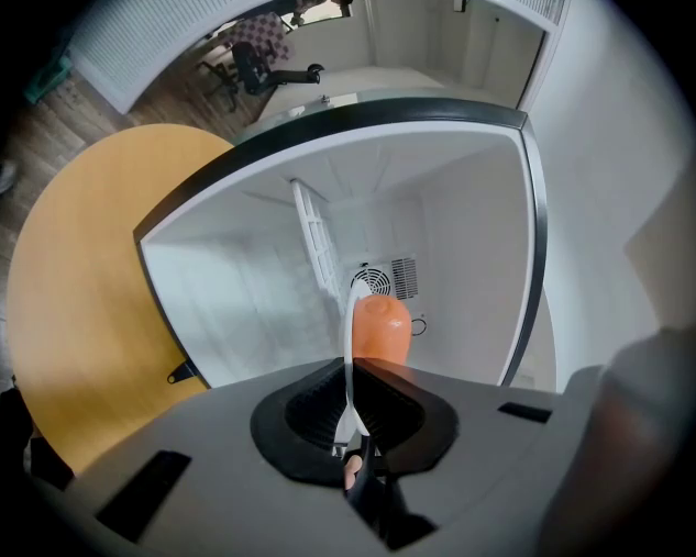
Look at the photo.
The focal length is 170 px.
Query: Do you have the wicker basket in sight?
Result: no
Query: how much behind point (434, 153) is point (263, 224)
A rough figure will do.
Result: roughly 15 cm
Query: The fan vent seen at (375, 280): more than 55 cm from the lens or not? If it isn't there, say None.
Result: no
